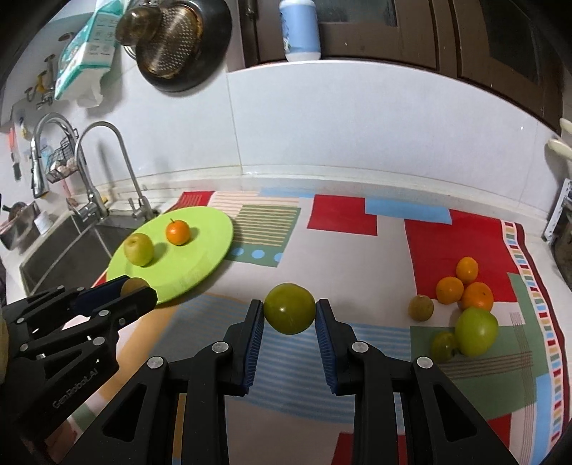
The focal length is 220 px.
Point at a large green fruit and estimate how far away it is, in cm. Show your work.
Pixel: (289, 306)
Opposite edges: (271, 290), (308, 327)
Span in pixels = √((308 − 271)² + (327 − 290)²) = 52 px
Real span ≈ 2.8 cm
Depth = focal length × real span / span in pixels = 220 × 2.8 / 52 = 11.8 cm
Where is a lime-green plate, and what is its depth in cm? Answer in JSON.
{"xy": [175, 268], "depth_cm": 27.7}
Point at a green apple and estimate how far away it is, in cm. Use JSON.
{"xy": [138, 247], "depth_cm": 26.0}
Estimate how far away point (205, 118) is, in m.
0.352
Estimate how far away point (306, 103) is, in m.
0.299
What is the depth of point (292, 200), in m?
0.377
